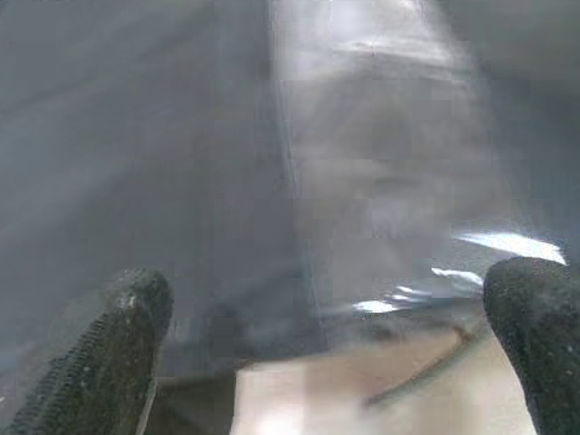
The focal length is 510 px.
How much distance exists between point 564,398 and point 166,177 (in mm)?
198

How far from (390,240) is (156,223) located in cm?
10.3

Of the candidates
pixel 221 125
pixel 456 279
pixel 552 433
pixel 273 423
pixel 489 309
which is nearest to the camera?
pixel 552 433

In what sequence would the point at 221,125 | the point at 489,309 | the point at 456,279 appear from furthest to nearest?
the point at 221,125
the point at 456,279
the point at 489,309

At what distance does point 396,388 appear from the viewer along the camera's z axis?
2.629ft

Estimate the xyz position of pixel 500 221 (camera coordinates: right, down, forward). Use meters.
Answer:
(0.075, 0.002, 0.177)

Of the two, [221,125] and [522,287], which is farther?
[221,125]

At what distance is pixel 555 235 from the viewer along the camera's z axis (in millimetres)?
169

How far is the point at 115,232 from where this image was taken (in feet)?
0.735

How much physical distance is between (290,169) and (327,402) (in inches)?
26.98

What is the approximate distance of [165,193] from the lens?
23.2 centimetres

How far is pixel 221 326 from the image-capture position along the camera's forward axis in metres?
0.186

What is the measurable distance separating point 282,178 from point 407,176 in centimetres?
5.3

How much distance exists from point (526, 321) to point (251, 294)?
0.120 metres

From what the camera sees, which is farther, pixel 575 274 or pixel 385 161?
pixel 385 161

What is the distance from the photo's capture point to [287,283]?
18.8cm

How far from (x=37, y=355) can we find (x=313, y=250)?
0.434 ft

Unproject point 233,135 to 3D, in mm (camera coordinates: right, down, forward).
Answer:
(-28, -40, 242)

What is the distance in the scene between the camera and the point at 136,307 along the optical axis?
0.085m

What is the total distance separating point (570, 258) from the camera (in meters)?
0.163

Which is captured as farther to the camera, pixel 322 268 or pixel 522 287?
pixel 322 268

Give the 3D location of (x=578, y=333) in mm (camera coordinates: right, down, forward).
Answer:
(42, 17, 72)

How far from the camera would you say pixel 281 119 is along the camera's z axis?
0.238 meters
